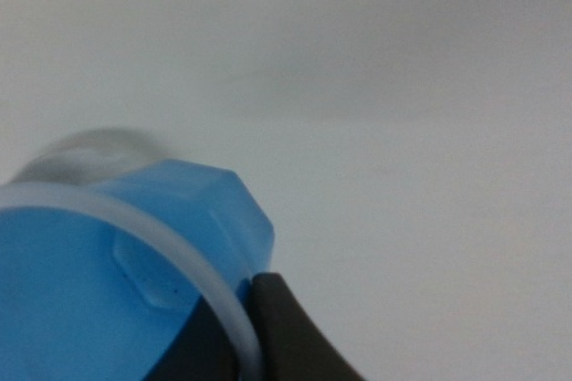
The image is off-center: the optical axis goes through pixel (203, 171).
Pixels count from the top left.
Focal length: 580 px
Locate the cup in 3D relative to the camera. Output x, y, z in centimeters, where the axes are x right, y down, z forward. [-3.8, 3.7, 17.9]
